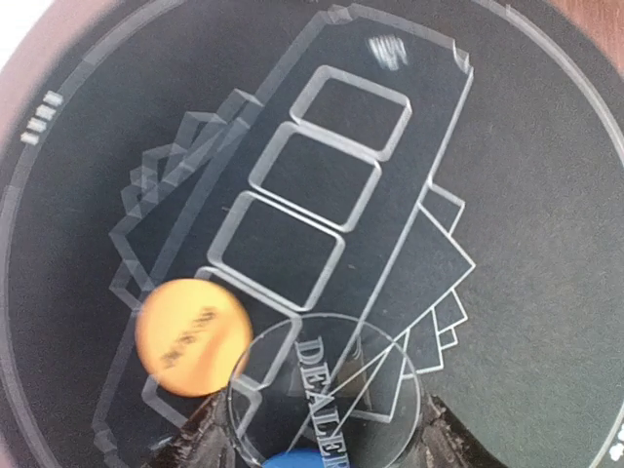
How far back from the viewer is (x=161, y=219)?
0.138 meters

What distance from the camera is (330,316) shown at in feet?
0.408

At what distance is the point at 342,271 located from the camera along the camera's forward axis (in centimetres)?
12.7

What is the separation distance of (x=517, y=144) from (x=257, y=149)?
120 millimetres

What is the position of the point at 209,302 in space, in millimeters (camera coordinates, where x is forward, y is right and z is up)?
(126, -45, -24)

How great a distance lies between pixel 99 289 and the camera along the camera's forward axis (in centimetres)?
13.5

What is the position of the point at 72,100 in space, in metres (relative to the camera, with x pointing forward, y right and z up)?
(0.160, -0.164, 0.094)

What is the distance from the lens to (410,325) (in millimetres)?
121

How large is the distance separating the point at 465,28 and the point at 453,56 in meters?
0.026

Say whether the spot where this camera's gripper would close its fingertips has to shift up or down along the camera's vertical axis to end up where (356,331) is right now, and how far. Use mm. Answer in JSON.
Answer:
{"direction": "up", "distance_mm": 20}

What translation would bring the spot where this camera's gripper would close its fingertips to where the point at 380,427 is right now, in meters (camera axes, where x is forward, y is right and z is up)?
(0.021, 0.022, -0.019)

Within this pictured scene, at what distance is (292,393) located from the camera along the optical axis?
119mm

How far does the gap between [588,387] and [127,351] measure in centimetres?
21.5

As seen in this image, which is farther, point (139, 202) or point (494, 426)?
point (139, 202)

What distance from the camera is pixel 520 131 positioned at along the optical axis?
131mm

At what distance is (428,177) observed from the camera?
0.429 feet

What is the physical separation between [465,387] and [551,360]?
42 mm

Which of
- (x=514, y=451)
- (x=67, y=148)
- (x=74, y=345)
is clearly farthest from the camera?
(x=67, y=148)

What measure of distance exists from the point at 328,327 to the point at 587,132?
0.545 ft

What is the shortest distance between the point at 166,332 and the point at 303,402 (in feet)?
0.210

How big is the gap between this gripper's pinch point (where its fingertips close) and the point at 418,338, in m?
0.048

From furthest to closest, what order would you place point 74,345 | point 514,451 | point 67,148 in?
point 67,148, point 74,345, point 514,451

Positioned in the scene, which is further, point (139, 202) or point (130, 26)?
point (130, 26)

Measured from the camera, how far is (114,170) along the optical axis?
0.146 meters

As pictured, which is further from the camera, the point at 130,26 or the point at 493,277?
the point at 130,26

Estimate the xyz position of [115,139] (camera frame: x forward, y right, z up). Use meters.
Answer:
(0.149, -0.112, 0.057)

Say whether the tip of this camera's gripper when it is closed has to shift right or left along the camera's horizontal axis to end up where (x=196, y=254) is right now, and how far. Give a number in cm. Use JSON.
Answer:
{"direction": "left", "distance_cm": 5.4}
